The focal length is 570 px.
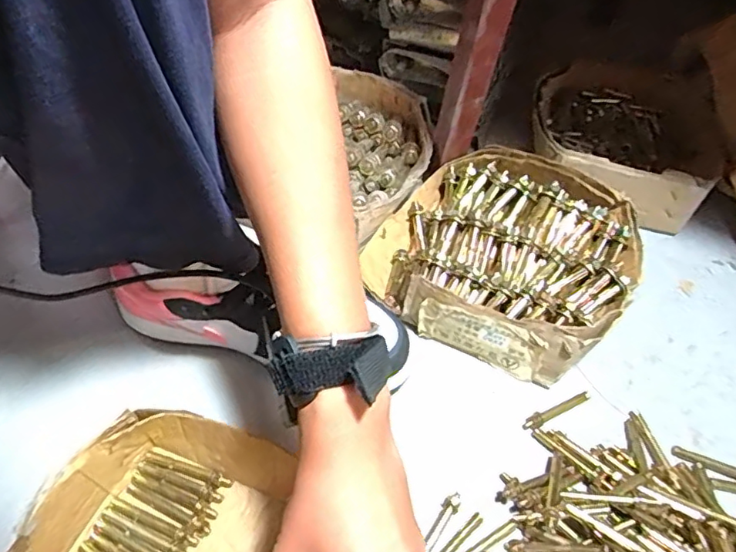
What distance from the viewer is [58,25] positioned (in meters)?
0.187

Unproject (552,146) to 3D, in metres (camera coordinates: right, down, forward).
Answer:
(0.196, -0.138, 0.603)

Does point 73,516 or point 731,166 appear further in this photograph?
point 731,166

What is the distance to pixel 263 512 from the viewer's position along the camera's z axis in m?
0.410

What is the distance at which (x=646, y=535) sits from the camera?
40.1 cm

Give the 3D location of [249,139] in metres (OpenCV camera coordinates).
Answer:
(-0.058, -0.067, 0.278)

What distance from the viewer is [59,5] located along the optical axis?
0.598 ft

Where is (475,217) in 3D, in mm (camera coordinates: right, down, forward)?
(101, -55, 535)

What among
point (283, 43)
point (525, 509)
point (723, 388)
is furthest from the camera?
point (723, 388)

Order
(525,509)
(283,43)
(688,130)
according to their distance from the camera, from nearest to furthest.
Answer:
(283,43) → (525,509) → (688,130)

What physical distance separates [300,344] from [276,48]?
5.62 inches

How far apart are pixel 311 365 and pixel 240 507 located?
0.193 m

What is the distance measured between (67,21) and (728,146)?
698mm

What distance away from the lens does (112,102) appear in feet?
0.741

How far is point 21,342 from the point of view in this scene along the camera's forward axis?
1.569ft

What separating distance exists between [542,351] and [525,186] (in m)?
0.173

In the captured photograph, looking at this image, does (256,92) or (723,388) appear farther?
(723,388)

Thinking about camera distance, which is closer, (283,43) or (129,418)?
(283,43)

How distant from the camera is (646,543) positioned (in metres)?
0.398

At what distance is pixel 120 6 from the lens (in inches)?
7.44

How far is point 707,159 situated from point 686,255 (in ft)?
0.463

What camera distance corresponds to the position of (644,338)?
1.740ft

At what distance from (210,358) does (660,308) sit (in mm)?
427
